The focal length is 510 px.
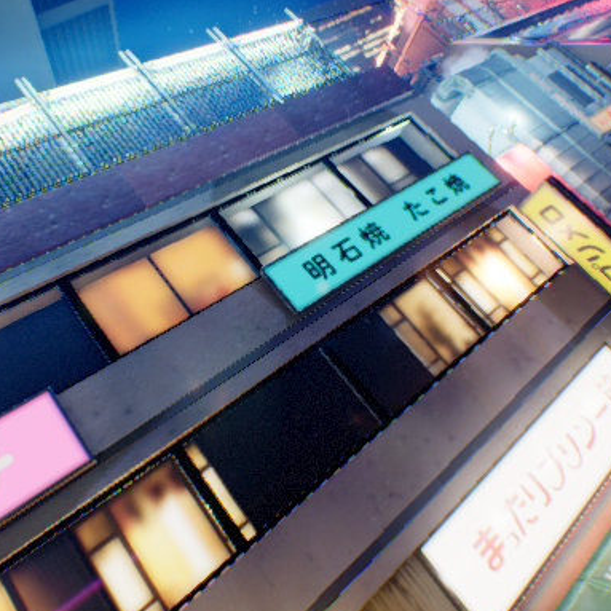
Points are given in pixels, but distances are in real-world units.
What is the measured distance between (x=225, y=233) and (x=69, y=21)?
15.7m

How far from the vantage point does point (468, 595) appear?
6930 millimetres

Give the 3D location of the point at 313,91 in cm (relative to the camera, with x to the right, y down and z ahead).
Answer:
(14, -459, 1082)

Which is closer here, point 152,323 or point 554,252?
point 152,323

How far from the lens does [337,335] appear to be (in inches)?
350

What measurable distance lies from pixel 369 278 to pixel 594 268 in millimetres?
4692

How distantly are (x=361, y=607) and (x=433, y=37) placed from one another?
2664 cm

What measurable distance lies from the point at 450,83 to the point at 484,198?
660 cm

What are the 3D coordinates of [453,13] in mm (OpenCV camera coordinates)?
(7235, -14444, 25266)

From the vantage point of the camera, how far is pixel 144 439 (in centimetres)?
657

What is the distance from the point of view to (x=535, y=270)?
10.9 m

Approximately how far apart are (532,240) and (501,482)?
5273 mm

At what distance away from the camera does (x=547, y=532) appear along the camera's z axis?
302 inches

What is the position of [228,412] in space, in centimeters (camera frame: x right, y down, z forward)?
(-119, 161, 773)

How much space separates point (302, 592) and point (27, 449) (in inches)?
147

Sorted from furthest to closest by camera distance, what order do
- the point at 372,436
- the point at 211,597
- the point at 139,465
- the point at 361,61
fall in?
1. the point at 361,61
2. the point at 372,436
3. the point at 139,465
4. the point at 211,597

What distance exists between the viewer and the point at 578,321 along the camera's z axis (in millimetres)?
9686

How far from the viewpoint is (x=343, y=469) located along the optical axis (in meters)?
7.14

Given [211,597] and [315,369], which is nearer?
[211,597]

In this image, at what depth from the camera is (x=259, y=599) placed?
6110 mm

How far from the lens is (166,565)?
21.4ft

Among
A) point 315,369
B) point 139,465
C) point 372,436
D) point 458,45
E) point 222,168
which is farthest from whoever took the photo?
point 458,45
